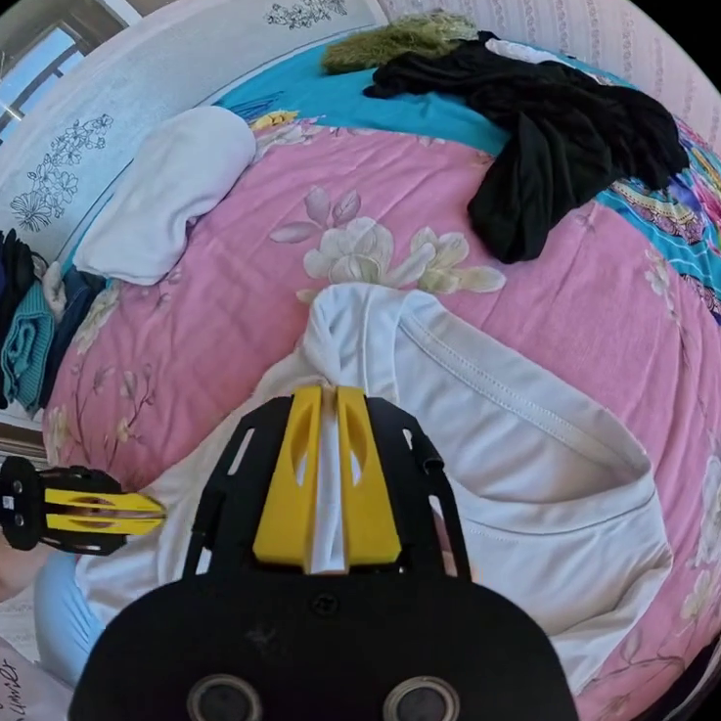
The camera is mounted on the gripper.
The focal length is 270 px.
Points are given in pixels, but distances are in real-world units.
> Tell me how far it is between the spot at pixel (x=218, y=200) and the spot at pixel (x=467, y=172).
0.333m
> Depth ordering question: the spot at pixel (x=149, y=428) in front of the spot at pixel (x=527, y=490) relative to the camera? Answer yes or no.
No
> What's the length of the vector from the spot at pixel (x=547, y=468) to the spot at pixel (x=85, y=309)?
0.755m
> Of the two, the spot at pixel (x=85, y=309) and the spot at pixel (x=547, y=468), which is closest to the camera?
The spot at pixel (x=547, y=468)
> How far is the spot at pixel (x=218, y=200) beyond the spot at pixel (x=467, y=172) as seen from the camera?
0.076m
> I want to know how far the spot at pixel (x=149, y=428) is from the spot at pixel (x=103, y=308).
0.331m
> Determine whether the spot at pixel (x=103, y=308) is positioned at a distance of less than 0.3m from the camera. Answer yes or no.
No
